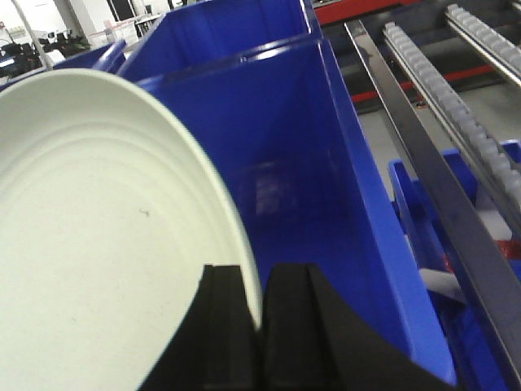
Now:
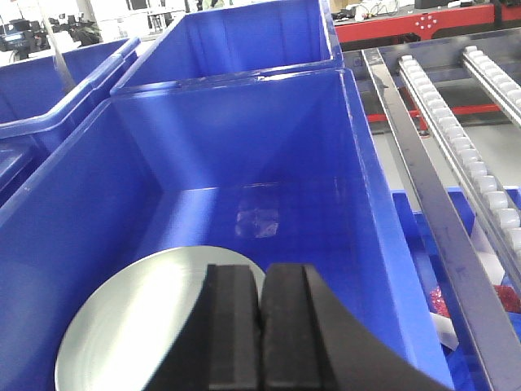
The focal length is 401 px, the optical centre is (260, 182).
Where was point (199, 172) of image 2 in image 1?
hidden
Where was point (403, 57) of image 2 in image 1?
[386, 25]
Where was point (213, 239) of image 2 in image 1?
hidden
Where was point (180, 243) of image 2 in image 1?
hidden
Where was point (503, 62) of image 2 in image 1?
[485, 16]
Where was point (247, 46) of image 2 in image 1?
[231, 35]
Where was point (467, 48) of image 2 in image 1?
[448, 7]
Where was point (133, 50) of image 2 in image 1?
[121, 53]
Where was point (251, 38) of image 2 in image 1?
[235, 27]
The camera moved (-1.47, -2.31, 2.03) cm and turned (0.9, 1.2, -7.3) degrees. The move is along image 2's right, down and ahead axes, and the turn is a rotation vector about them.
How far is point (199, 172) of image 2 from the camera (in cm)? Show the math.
Match in image 1: hidden, so can't triangulate
Estimated depth ≈ 63.2 cm
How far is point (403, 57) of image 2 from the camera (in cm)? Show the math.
Match in image 1: (386, 25)
Lens distortion: small
With the camera's turn undone = (386, 25) rotated by (-0.9, -1.2, 7.3) degrees = (394, 50)
Disparity in x = 394 - 403 = -9 px, too small to triangulate
Estimated depth ≈ 99.9 cm
